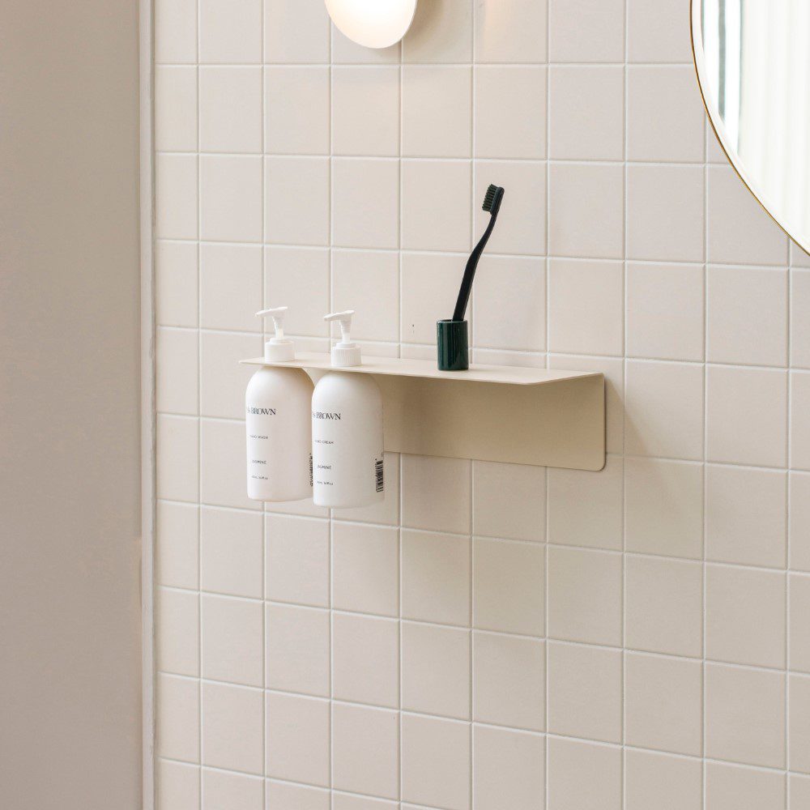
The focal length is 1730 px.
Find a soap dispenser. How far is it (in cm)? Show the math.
Pixel: (347, 430)
Edges: (344, 312), (347, 506)
Apparent span = √((347 − 344)² + (506 − 312)²) = 194 px
Physical span ≈ 20.4 cm
Depth = focal length × physical span / apparent span = 1730 × 20.4 / 194 = 181.9 cm
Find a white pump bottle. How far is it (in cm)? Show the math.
Pixel: (279, 424)
Edges: (279, 307), (280, 500)
Apparent span = √((280 − 279)² + (500 − 307)²) = 193 px
Physical span ≈ 20.8 cm
Depth = focal length × physical span / apparent span = 1730 × 20.8 / 193 = 186.4 cm
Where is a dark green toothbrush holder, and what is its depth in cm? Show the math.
Pixel: (453, 345)
Edges: (450, 319), (455, 370)
Apparent span = √((455 − 450)² + (370 − 319)²) = 51 px
Physical span ≈ 5.4 cm
Depth = focal length × physical span / apparent span = 1730 × 5.4 / 51 = 183.2 cm
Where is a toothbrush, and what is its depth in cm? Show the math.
Pixel: (475, 253)
Edges: (456, 320), (498, 185)
Apparent span = √((498 − 456)² + (320 − 185)²) = 141 px
Physical span ≈ 14.7 cm
Depth = focal length × physical span / apparent span = 1730 × 14.7 / 141 = 180.4 cm
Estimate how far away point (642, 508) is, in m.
1.827
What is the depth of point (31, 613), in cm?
196.1
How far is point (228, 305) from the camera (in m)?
2.006
